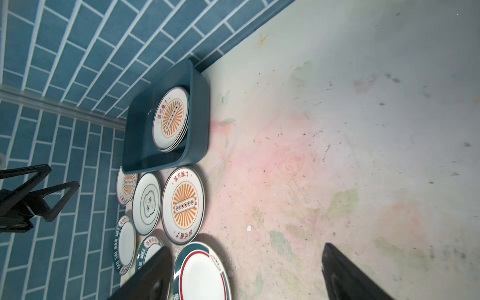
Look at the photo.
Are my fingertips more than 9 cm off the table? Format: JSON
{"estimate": true}
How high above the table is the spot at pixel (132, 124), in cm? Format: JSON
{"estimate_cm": 6.6}
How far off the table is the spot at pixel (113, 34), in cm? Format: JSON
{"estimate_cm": 18.8}
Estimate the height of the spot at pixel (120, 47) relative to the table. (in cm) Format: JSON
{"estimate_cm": 16.5}
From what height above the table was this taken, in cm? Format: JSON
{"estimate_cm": 28.6}
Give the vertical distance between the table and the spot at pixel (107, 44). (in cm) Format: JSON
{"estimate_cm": 18.8}
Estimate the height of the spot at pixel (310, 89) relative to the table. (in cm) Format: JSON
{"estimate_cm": 0.0}
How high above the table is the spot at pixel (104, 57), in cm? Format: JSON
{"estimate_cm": 18.1}
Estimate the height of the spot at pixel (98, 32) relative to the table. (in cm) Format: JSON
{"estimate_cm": 21.0}
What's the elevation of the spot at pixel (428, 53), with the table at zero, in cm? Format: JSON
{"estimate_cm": 0.0}
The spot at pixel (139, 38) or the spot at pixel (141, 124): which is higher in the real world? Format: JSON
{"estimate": "spot at pixel (139, 38)"}
